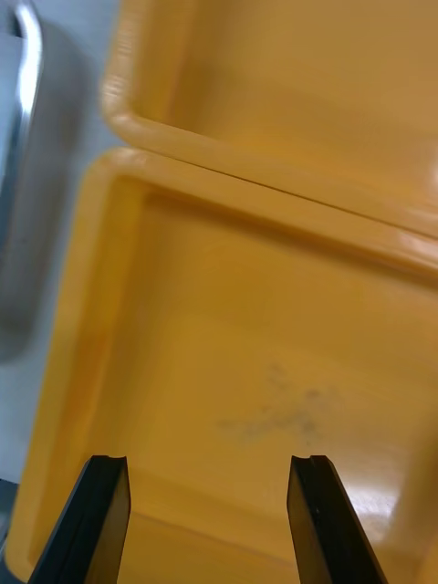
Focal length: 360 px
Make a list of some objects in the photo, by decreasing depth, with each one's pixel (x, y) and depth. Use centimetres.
- yellow plastic tray: [212, 330]; 27.2 cm
- yellow plastic tray: [331, 102]; 23.4 cm

